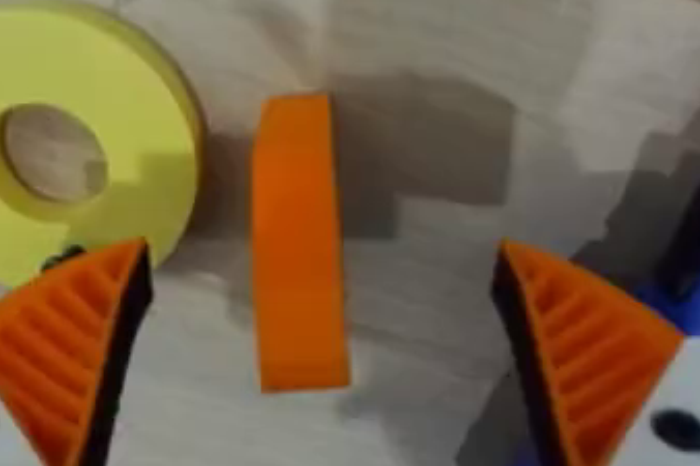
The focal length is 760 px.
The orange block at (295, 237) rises 3.5 inches from the table.
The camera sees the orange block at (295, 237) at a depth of 6.8 inches.
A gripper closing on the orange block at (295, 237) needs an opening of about 0.8 inches.
